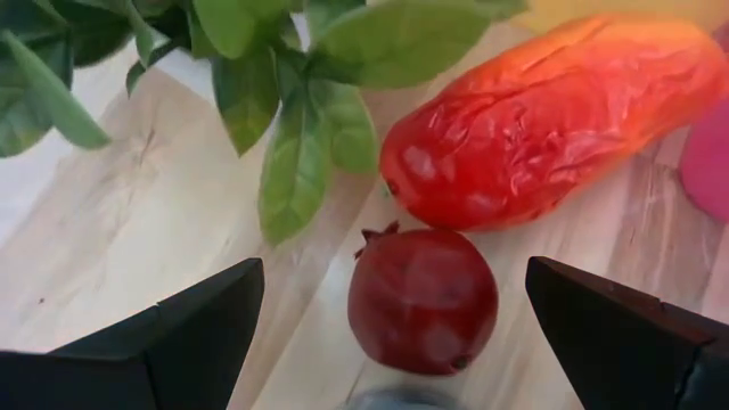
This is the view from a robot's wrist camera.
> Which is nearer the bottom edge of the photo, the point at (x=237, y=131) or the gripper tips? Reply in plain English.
The gripper tips are closer to the bottom edge than the point at (x=237, y=131).
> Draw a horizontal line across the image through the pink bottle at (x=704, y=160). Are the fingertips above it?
No.
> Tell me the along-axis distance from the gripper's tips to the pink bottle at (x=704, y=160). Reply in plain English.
It's 2.0 inches.
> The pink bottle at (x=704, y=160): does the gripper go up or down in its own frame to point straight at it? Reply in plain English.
For pointing at the pink bottle at (x=704, y=160), the required vertical shift in the tool frame is up.
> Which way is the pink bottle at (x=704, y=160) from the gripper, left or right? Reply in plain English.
Confirmed: right.
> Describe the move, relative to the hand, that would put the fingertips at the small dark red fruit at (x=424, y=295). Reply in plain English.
Should be 0.2 inches right, 0.1 inches down and 0.3 inches back.
